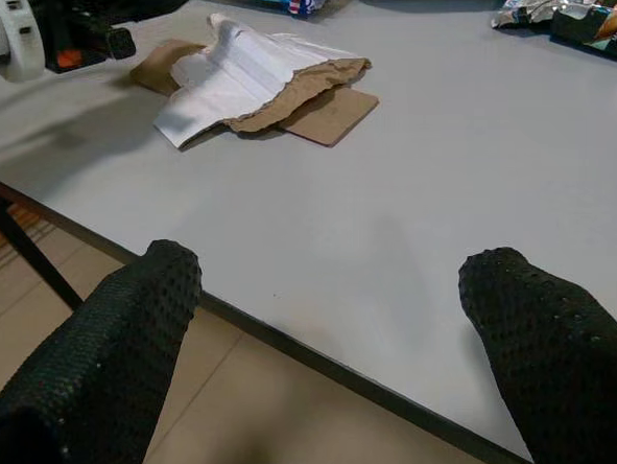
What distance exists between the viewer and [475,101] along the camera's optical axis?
233 mm

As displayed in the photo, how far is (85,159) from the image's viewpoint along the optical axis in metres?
0.23

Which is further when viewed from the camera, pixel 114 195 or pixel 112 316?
pixel 114 195

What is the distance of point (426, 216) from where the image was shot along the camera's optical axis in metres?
0.18

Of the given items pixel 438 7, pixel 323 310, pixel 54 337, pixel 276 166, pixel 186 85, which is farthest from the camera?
pixel 438 7

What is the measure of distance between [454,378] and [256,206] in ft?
0.35

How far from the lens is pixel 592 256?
158mm

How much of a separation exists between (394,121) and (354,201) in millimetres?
65

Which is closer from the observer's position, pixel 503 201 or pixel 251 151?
pixel 503 201

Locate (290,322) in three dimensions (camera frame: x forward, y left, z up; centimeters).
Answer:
(15.1, 0.7, -3.2)

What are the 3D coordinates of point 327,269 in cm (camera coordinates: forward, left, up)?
(16.6, -0.7, -1.5)

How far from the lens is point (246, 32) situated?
0.27 metres

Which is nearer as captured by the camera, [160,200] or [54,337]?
[54,337]

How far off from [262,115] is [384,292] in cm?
12.7

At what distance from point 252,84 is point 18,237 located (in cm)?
52.8

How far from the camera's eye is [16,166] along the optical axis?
225 millimetres

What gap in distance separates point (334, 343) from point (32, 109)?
0.25 metres

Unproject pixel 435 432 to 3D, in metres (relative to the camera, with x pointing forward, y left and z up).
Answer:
(0.130, -0.039, -0.061)

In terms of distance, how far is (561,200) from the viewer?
0.18m

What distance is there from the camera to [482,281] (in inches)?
3.64

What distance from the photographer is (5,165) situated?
22.6 cm

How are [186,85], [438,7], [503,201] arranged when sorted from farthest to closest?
[438,7] → [186,85] → [503,201]

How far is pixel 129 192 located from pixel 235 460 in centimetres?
71.7
